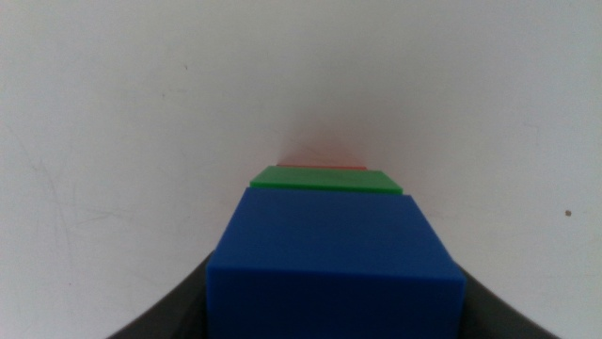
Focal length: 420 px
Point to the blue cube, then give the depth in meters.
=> (336, 264), 0.099 m
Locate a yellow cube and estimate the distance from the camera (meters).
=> Not in the image
